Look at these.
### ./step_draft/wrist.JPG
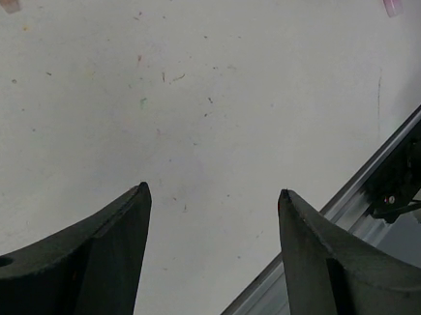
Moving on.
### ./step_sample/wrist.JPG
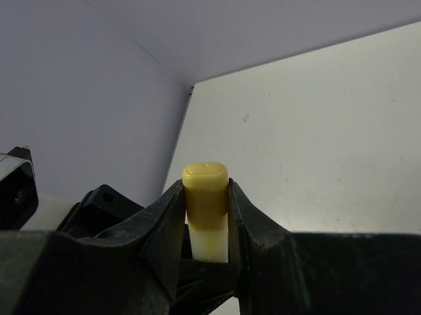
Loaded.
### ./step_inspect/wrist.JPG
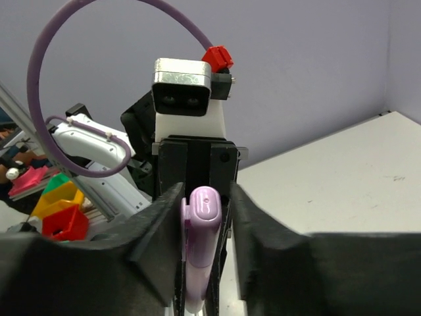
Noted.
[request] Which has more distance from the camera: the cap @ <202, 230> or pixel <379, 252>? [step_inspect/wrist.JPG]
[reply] The more distant is the cap @ <202, 230>.
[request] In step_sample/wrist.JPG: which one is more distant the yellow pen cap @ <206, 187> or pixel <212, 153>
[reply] Probably pixel <212, 153>.
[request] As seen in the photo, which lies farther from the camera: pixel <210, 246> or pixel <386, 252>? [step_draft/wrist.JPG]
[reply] Pixel <386, 252>.
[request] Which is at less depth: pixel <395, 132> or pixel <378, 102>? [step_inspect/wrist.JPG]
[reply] Pixel <395, 132>, by the look of it.
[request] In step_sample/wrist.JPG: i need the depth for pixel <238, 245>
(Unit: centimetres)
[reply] Estimated at 8.5 centimetres.
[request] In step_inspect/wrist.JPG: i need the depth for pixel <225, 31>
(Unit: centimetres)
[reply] Close to 64.9 centimetres.
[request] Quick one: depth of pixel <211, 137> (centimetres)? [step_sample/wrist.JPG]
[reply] 75.2 centimetres.
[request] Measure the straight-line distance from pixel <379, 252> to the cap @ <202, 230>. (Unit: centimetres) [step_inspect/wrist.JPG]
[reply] About 8.7 centimetres.
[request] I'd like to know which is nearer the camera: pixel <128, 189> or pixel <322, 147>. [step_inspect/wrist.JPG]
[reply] pixel <128, 189>
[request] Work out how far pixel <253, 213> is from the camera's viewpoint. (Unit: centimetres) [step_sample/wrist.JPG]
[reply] 9.6 centimetres, roughly.
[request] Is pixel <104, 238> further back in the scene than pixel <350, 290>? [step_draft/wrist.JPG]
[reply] yes
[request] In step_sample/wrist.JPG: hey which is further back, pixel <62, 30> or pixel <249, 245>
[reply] That's pixel <62, 30>.
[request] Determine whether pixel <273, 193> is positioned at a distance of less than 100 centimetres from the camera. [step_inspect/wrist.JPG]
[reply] yes
